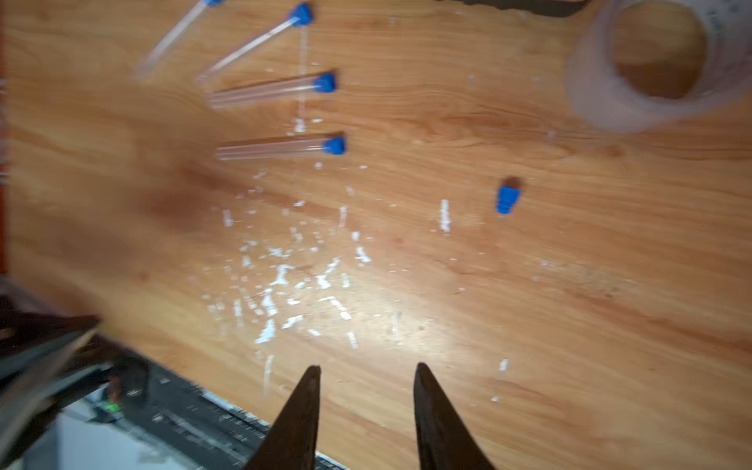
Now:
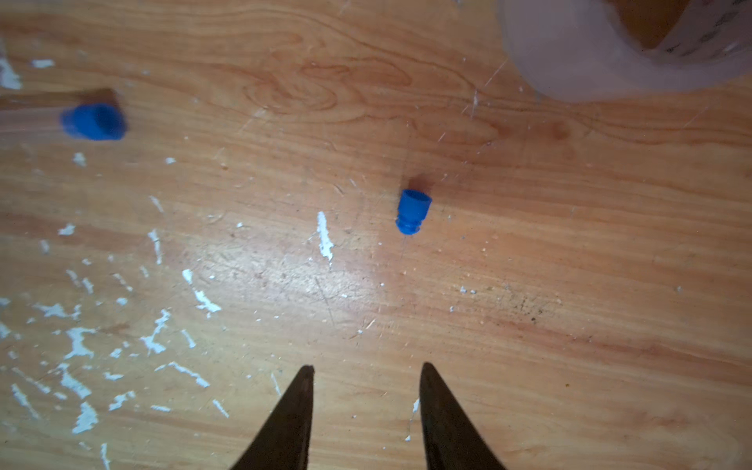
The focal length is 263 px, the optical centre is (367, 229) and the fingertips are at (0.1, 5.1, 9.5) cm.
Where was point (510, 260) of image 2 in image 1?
[583, 243]
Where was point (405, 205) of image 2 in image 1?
[501, 196]
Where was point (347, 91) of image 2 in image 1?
[468, 129]
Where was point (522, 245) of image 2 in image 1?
[593, 231]
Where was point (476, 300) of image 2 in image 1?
[556, 273]
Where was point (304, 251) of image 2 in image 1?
[430, 225]
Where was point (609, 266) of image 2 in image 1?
[676, 255]
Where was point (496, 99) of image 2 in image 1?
[566, 132]
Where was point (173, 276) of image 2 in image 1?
[347, 236]
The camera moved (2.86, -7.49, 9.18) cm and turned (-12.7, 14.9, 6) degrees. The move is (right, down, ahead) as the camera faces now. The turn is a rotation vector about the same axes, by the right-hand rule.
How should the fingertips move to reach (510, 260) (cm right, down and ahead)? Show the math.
Same point in image 1: (583, 243)
Lens distortion: small
With the camera's turn undone = (583, 243) rotated by (12.7, -14.9, -6) degrees = (487, 170)
Parallax in y = 170 - 260 = -90 px
Pixels from centre = 170 - 229 = -59 px
Depth = (focal length × move down - pixels from centre × move ahead) / parallax = (263 × (-7.49) - (-59) × 9.18) / (-90) = (-1969.87 - (-541.62)) / (-90) = -1428.25 / (-90) = 15.9 cm
Right of the camera = (x - centre x) × depth / focal length = (510 - 367) × 15.9 / 263 = 8.6 cm
Down from the camera = (y - centre y) × depth / focal length = (260 - 229) × 15.9 / 263 = 1.9 cm
Offset = (right, down, depth) - fingertips = (8.6, 1.9, 15.9) - (0.1, 5.1, 9.5) = (8.5, -3.2, 6.4) cm
Between the fingers? no
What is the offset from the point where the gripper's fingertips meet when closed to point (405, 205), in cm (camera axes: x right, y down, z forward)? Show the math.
Same point in image 1: (501, 196)
Lens distortion: small
With the camera's turn undone = (501, 196) rotated by (12.7, -14.9, -6) degrees = (421, 130)
Parallax in y = 130 - 205 = -75 px
Pixels from centre = 130 - 229 = -99 px
Depth = (focal length × move down - pixels from centre × move ahead) / parallax = (263 × (-7.49) - (-99) × 9.18) / (-75) = (-1969.87 - (-908.82)) / (-75) = -1061.05 / (-75) = 14.1 cm
Right of the camera = (x - centre x) × depth / focal length = (405 - 367) × 14.1 / 263 = 2.0 cm
Down from the camera = (y - centre y) × depth / focal length = (205 - 229) × 14.1 / 263 = -1.3 cm
Offset = (right, down, depth) - fingertips = (2.0, -1.3, 14.1) - (0.1, 5.1, 9.5) = (1.9, -6.4, 4.6) cm
Between the fingers? no
